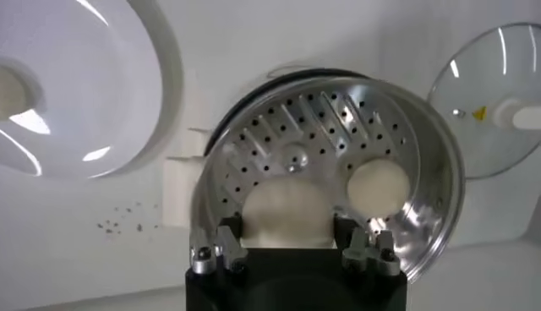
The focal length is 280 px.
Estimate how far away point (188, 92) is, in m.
0.442
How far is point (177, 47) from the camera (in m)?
0.416
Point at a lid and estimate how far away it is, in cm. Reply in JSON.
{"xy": [494, 94], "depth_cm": 51.2}
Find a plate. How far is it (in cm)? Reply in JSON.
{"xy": [128, 85], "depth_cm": 41.4}
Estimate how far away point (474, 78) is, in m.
0.495
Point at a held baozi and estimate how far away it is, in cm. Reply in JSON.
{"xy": [286, 211], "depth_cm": 22.6}
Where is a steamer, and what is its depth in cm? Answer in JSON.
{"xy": [423, 152], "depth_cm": 34.9}
